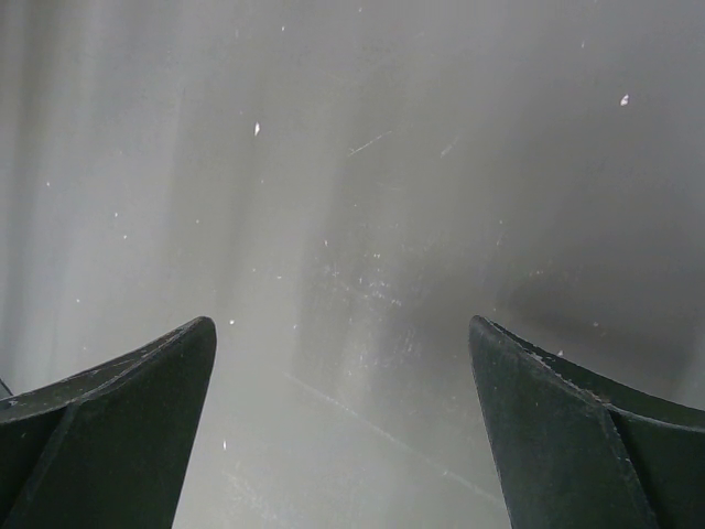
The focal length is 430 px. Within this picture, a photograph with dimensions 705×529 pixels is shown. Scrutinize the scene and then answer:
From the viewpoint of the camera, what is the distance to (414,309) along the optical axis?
177 mm

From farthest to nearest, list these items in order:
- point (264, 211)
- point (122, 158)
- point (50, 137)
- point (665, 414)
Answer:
point (50, 137)
point (122, 158)
point (264, 211)
point (665, 414)

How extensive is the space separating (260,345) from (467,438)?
0.382 ft

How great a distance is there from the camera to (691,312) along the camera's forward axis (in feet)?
0.409

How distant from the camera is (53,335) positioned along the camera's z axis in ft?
1.268

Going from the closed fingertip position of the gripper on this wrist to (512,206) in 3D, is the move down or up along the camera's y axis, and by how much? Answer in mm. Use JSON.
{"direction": "up", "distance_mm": 42}

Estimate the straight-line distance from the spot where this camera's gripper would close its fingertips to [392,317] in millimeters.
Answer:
40

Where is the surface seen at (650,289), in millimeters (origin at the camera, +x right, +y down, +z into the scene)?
(91, 6, 130)

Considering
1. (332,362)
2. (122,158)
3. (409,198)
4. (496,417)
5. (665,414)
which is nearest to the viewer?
(665,414)

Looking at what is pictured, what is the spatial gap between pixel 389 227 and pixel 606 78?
0.092 metres

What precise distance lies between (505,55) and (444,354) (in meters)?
0.114

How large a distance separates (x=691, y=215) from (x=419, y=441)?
12.3 centimetres

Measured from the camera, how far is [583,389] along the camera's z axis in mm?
85

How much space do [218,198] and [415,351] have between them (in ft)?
0.481

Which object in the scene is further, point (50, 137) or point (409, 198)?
point (50, 137)

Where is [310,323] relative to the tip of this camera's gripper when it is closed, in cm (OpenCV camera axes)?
(-1.7, 0.7, 6.1)

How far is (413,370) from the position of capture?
177 millimetres

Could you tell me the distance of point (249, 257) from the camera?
0.234 metres

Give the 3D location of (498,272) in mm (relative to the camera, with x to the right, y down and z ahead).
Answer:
(53, 2, 157)

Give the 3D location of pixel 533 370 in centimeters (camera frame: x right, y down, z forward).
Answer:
(4.1, 2.3, 9.7)

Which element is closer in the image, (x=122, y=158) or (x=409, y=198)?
(x=409, y=198)

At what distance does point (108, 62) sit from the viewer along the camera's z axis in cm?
32.5

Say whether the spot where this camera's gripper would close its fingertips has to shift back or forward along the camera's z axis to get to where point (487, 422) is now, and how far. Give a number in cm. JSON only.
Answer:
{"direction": "back", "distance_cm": 1.9}

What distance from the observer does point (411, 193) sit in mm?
178

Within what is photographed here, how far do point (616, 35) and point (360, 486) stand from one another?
0.198 metres

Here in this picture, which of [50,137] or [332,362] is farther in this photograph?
[50,137]

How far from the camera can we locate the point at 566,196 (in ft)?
0.472
